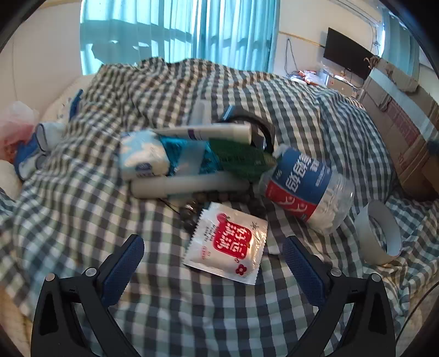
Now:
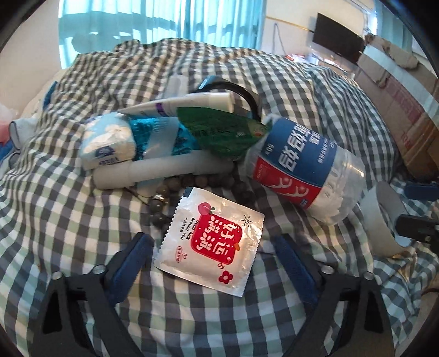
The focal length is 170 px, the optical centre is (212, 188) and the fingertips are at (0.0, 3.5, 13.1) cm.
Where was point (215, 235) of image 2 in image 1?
[231, 237]
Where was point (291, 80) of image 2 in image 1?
[300, 108]
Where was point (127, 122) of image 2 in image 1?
[160, 141]
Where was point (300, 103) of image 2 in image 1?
[307, 130]
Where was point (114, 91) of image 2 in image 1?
[144, 109]
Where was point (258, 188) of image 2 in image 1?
[269, 204]
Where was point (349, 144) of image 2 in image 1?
[348, 167]
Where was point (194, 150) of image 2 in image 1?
[218, 170]
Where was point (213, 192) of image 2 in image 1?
[232, 205]
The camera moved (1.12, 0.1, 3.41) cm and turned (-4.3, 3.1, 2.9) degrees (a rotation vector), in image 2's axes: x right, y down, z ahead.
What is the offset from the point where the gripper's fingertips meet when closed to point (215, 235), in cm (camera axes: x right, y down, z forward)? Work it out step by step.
In image 1: (231, 237)
Lens distortion: too large to triangulate
Estimated depth: about 10.7 cm
Right of the camera = (x - centre x) * depth / focal length = (215 - 212) * 10.7 / 170 = 0.2 cm
Down from the camera = (y - centre y) * depth / focal length = (235 - 188) * 10.7 / 170 = 3.0 cm
Offset = (right, down, depth) - fingertips = (0.2, 3.0, 10.7) - (0.0, 3.5, 13.1) = (0.2, -0.5, -2.4) cm
Between the fingers? maybe
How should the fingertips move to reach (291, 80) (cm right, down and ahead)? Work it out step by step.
In image 1: (300, 108)
Lens distortion: too large to triangulate
Estimated depth: about 18.4 cm
Right of the camera: about 11.0 cm
Down from the camera: about -15.2 cm
Offset = (right, down, depth) - fingertips = (11.0, -15.2, 18.4) - (0.0, 3.5, 13.1) = (11.0, -18.7, 5.3) cm
Between the fingers? no
